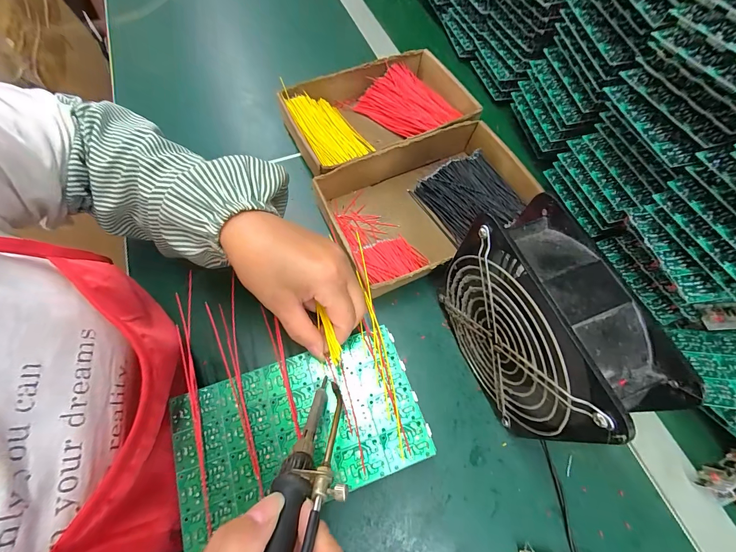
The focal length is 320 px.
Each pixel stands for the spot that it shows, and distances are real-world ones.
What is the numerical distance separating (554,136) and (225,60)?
41.67 inches

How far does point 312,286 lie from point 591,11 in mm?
412

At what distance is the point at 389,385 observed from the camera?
252 millimetres

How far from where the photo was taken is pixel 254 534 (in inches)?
5.42

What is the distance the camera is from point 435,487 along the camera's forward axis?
27.0cm

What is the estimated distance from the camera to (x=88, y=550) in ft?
0.577

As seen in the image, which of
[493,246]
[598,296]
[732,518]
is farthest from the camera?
[732,518]

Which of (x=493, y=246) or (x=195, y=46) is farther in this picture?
(x=195, y=46)

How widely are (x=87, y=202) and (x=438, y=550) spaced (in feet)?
1.379

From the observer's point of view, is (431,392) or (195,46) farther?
(195,46)

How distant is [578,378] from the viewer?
17.8cm

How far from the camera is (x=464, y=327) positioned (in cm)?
29.0

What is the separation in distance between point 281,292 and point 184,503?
0.157 metres

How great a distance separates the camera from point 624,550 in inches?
10.03

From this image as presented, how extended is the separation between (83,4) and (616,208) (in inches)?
70.42

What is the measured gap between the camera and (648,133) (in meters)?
0.283

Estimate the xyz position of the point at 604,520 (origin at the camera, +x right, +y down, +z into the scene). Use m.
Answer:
(0.197, 0.203, 0.264)

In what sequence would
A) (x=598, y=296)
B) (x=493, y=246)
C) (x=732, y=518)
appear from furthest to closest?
(x=732, y=518) → (x=493, y=246) → (x=598, y=296)

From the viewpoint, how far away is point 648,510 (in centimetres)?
26.5

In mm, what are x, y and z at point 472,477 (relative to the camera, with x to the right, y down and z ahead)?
(90, 173, 274)

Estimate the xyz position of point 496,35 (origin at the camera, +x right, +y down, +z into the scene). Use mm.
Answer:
(195, -364, 481)

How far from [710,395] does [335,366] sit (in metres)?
0.319

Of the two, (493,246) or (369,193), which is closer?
(493,246)
